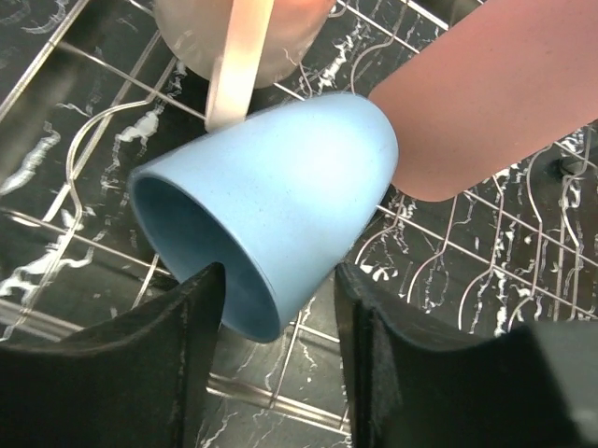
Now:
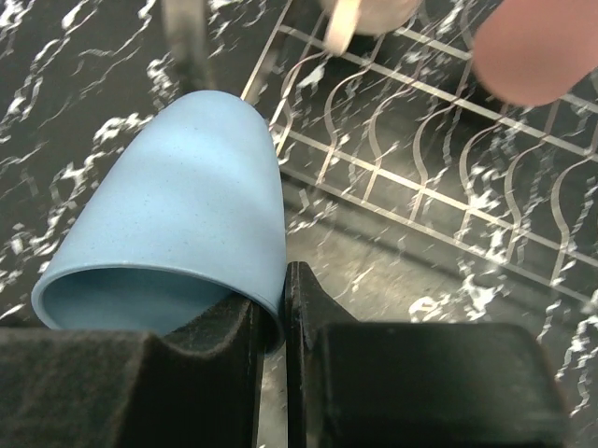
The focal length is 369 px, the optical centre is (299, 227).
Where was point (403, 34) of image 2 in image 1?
[276, 85]
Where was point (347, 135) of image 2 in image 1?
hidden
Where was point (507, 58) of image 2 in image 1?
[411, 145]
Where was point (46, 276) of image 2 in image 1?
moved
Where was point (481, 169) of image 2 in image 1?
[371, 270]
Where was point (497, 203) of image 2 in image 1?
hidden
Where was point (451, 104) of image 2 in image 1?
hidden
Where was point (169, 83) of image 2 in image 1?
out of view
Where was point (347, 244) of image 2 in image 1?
hidden
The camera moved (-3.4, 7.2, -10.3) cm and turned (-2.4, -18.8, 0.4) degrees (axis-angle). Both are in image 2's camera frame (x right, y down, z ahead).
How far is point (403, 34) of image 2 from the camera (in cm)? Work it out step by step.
Match in image 1: (276, 85)
Lens distortion: small
Corrected for the turn = (276, 85) rotated by (2.4, 18.8, -0.4) degrees = (399, 61)
Disparity in y = 61 - 34 = 27 px
Pixels from centre = 61 - 227 = -166 px
Depth = (focal length * move down - pixels from centre * move ahead) / disparity = (369 * 7.2 - (-166) * (-10.3)) / 27 = (2656.8 - 1709.8) / 27 = 947 / 27 = 35.1 cm
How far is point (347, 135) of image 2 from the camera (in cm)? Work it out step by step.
Match in image 1: hidden, so can't triangulate
Depth by eye ≈ 33.6 cm
